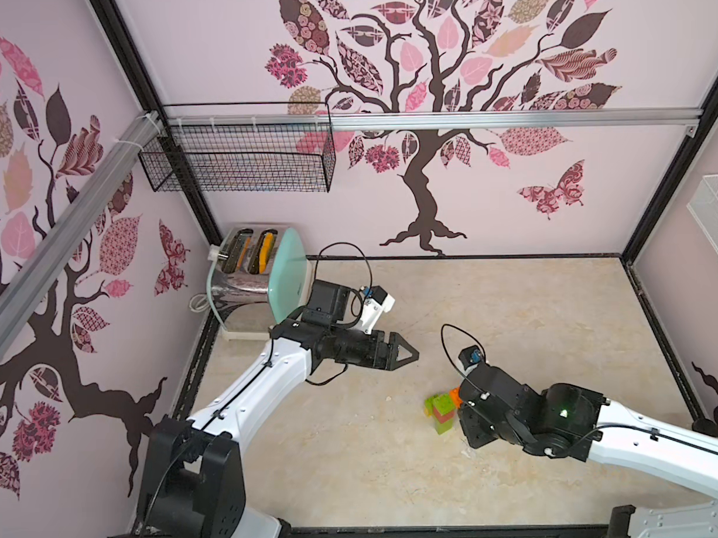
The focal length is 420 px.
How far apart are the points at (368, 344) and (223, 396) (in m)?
0.287
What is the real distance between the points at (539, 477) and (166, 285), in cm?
91.8
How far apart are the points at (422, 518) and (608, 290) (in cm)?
77.8
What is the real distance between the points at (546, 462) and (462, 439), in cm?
17.2
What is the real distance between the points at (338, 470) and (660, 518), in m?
0.562
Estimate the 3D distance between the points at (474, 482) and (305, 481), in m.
0.338
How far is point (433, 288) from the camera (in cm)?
115.8
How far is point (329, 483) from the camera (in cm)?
84.6
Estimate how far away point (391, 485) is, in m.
0.843
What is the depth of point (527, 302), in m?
1.133
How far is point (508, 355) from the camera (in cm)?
104.3
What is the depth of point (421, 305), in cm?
113.0
